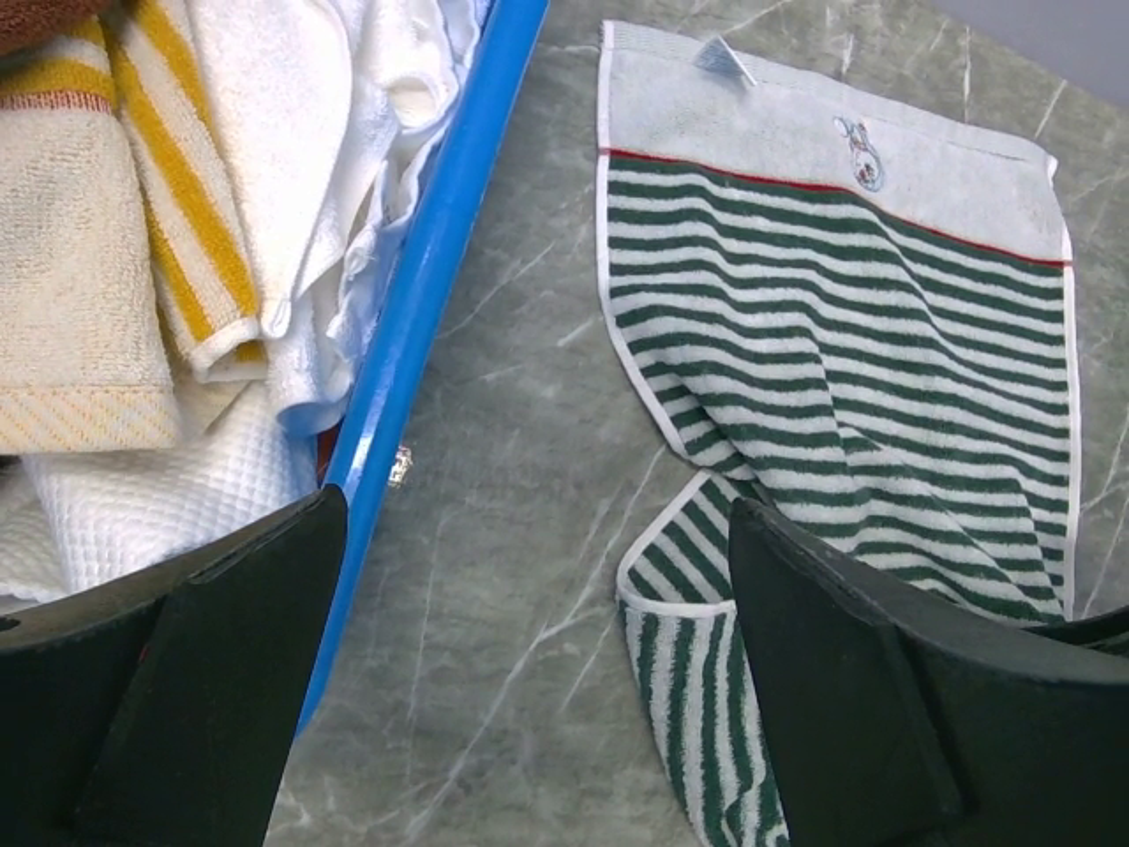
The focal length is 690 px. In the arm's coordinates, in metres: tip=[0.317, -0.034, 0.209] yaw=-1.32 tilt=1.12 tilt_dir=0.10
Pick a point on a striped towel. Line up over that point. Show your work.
Striped towel: at (837, 281)
Going straight down, the gripper lands at: (428, 544)
Gap right in the image ≈ 0.237 m
Gap up in the image ≈ 0.165 m
Image right, in the arm's axes = (cos(yaw), sin(yaw)) = (cos(-1.32), sin(-1.32)) = (0.248, -0.969)
Image up, in the arm's axes = (-sin(yaw), cos(yaw)) = (0.969, 0.248)
Move = gap right · image right + gap up · image up = 0.237 · (0.248, -0.969) + 0.165 · (0.969, 0.248) = (0.219, -0.189) m
New position = tip + move = (0.317, -0.034) + (0.219, -0.189) = (0.536, -0.223) m
Distance to move = √(0.219² + (-0.189)²) = 0.289 m
Lined up already (within 0.02 m)? 0.289 ≥ 0.02, so no
